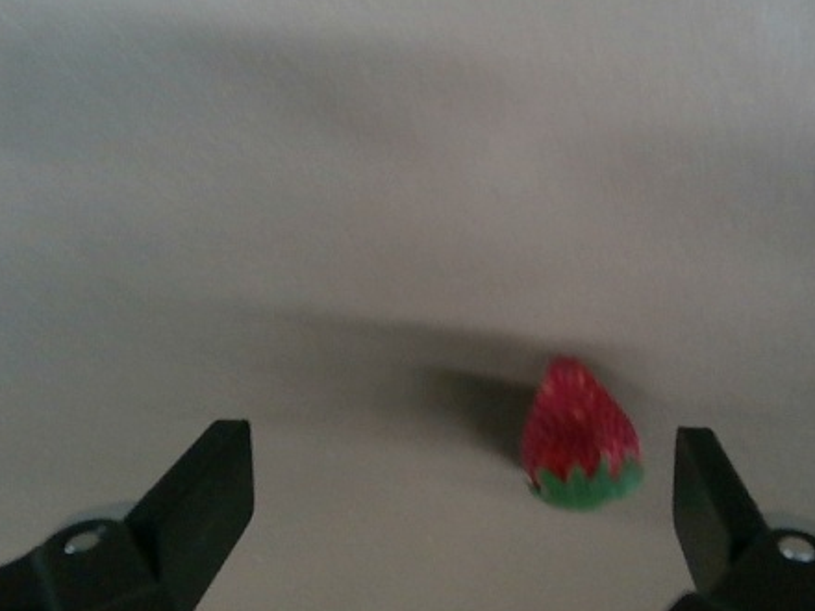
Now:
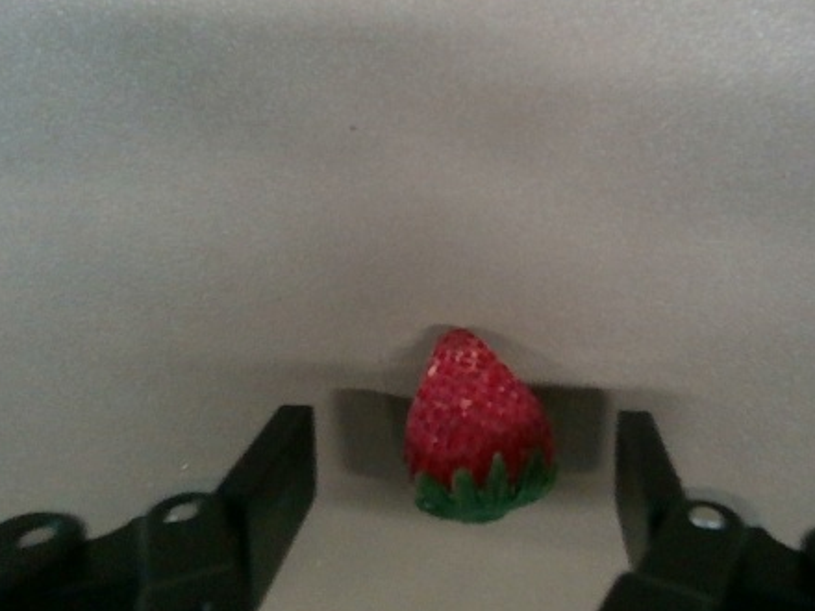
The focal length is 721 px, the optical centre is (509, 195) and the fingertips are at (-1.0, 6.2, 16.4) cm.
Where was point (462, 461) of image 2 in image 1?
[575, 460]
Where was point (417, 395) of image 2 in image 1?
[534, 404]
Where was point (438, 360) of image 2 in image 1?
[551, 380]
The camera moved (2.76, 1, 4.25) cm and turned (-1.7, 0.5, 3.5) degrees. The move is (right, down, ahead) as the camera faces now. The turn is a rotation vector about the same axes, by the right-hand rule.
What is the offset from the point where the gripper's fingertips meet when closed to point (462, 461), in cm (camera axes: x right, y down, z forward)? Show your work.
In image 1: (575, 460)
Lens distortion: small
With the camera's turn undone = (575, 460) rotated by (1.7, -0.5, -3.5) degrees = (583, 432)
Parallax in x = 583 - 462 = 121 px
Pixels from centre = 583 - 509 = 74 px
Depth = (focal length * move right - pixels from centre * move ahead) / parallax = (721 * 2.76 - 74 * 4.25) / 121 = (1989.96 - 314.5) / 121 = 1675.46 / 121 = 13.8 cm
Right of the camera = (x - centre x) * depth / focal length = (462 - 509) * 13.8 / 721 = -0.9 cm
Down from the camera = (y - centre y) * depth / focal length = (461 - 195) * 13.8 / 721 = 5.1 cm
From the fingertips = (right, down, depth) - fingertips = (-0.9, 5.1, 13.8) - (-1.0, 6.2, 16.4) = (0.1, -1.1, -2.6) cm
Between the fingers? maybe
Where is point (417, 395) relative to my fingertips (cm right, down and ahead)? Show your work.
In image 1: (534, 404)
Lens distortion: small
With the camera's turn undone = (534, 404) rotated by (1.7, -0.5, -3.5) degrees = (539, 379)
Parallax in x = 539 - 417 = 122 px
Pixels from centre = 539 - 509 = 30 px
Depth = (focal length * move right - pixels from centre * move ahead) / parallax = (721 * 2.76 - 30 * 4.25) / 122 = (1989.96 - 127.5) / 122 = 1862.46 / 122 = 15.3 cm
Right of the camera = (x - centre x) * depth / focal length = (417 - 509) * 15.3 / 721 = -2.0 cm
Down from the camera = (y - centre y) * depth / focal length = (395 - 195) * 15.3 / 721 = 4.2 cm
From the fingertips = (right, down, depth) - fingertips = (-2.0, 4.2, 15.3) - (-1.0, 6.2, 16.4) = (-1.0, -2.0, -1.1) cm
Between the fingers? no
